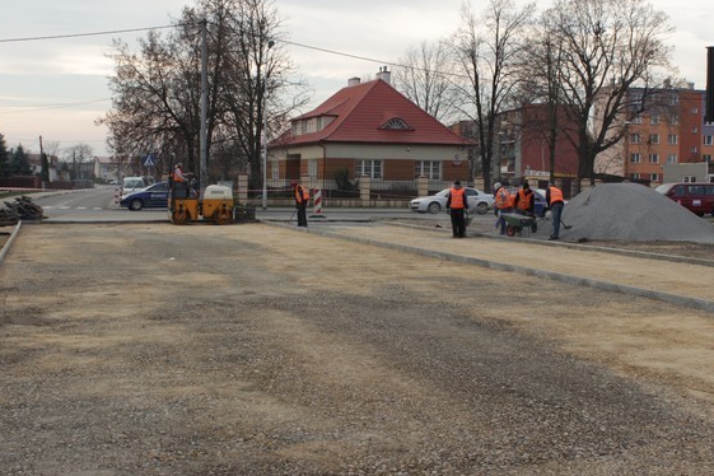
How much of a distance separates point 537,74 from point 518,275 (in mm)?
48168

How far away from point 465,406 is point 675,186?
34936 millimetres

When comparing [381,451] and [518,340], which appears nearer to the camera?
[381,451]

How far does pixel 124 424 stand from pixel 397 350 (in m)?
3.16

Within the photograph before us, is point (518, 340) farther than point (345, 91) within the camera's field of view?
No

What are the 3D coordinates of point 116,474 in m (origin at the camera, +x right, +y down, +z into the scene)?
(-1.29, 1.27, 4.82)

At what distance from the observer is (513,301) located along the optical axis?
39.1 ft

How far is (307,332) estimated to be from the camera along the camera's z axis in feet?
30.1

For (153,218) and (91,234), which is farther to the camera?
(153,218)

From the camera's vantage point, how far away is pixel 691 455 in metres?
5.27

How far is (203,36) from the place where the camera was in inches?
1518

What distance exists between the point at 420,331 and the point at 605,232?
16.1 m

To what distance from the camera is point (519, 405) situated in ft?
20.8

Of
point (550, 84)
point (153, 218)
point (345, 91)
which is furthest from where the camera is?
point (345, 91)

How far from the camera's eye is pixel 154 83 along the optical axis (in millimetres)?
52245

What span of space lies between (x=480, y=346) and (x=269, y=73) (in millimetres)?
45804

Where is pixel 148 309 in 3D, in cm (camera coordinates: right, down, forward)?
(-248, 85, 1059)

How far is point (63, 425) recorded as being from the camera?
18.8 feet

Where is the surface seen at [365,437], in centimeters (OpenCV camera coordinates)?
(5, 123, 553)

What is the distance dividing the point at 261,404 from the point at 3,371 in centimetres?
241

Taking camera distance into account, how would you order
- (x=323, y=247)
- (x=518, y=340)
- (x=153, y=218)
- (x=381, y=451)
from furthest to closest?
1. (x=153, y=218)
2. (x=323, y=247)
3. (x=518, y=340)
4. (x=381, y=451)

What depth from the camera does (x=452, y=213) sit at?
81.8 feet

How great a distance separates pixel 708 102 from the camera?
29.3 m
